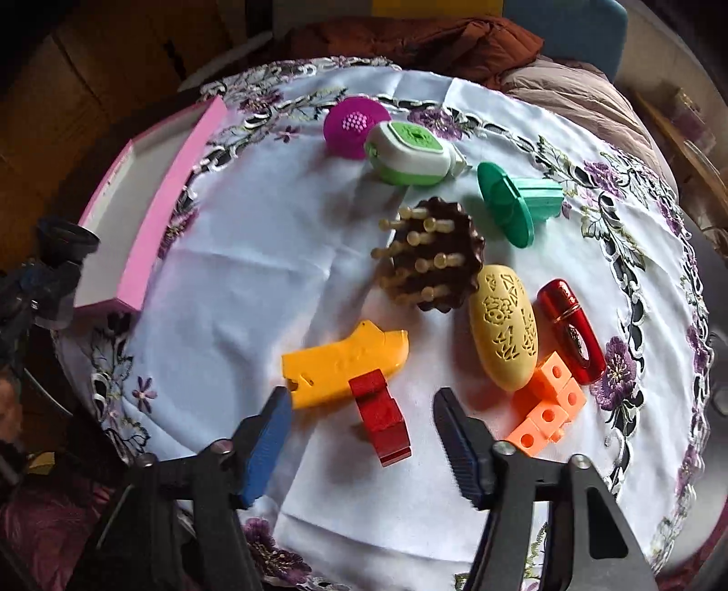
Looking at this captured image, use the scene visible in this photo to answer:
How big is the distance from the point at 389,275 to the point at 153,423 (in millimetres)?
198

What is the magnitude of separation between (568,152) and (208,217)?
39.1 cm

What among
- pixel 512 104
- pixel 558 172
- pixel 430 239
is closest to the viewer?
pixel 430 239

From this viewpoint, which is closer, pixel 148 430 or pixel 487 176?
pixel 148 430

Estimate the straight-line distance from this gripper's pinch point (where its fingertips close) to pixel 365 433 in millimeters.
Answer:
33

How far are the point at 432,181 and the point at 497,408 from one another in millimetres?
165

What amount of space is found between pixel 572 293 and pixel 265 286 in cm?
20.5

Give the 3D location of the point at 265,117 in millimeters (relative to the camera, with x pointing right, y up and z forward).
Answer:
(-118, 245, 262)

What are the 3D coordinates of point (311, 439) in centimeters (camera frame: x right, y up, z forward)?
(-2.9, -6.9, 14.6)

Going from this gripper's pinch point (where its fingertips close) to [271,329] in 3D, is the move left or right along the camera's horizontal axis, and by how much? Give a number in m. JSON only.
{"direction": "left", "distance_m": 0.058}

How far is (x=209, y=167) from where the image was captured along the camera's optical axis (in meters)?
0.24

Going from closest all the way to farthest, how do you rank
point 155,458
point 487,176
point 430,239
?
1. point 155,458
2. point 430,239
3. point 487,176

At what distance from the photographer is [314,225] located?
0.637 feet

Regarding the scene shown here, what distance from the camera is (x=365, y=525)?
0.13m

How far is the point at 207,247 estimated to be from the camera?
195mm

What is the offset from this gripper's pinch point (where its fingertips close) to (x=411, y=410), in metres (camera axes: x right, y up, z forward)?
(0.027, -0.016, 0.022)

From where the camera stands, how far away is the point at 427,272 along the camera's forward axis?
0.14m

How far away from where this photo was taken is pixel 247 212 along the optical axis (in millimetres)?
203

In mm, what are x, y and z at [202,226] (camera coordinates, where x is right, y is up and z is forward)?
(-138, 79, 203)

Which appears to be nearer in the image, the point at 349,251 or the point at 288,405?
the point at 288,405

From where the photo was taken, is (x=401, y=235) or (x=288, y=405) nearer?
(x=288, y=405)

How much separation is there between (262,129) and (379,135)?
17.7 cm

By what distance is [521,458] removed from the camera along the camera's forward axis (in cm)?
6.6

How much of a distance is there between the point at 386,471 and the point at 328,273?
0.13 m

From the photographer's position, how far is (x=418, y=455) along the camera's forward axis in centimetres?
14.2

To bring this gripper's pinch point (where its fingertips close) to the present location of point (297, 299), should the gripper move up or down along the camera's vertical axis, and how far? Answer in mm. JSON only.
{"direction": "up", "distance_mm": 48}

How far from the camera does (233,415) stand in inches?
6.00
